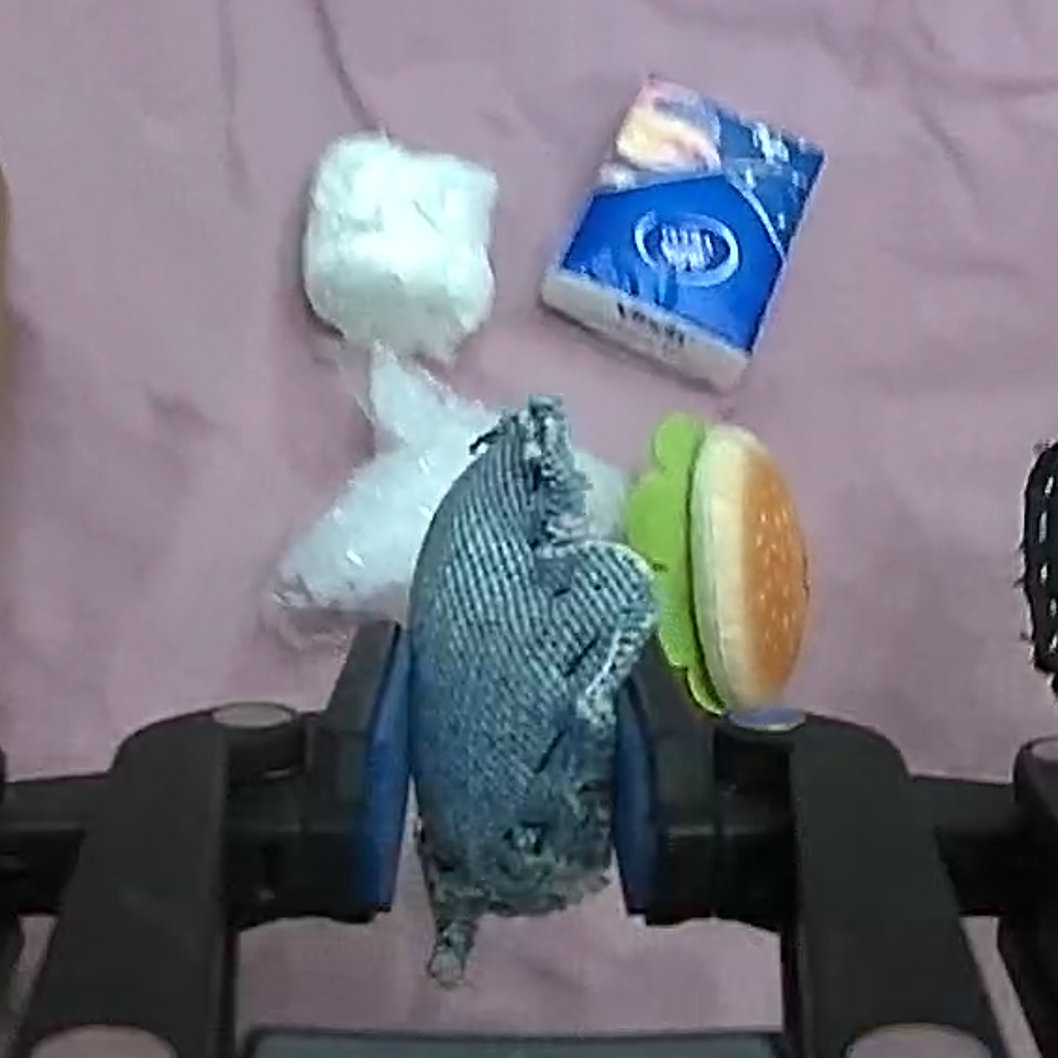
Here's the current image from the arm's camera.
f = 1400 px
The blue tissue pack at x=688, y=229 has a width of 5.0 cm.
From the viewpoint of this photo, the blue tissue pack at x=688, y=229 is 33.3 cm away.
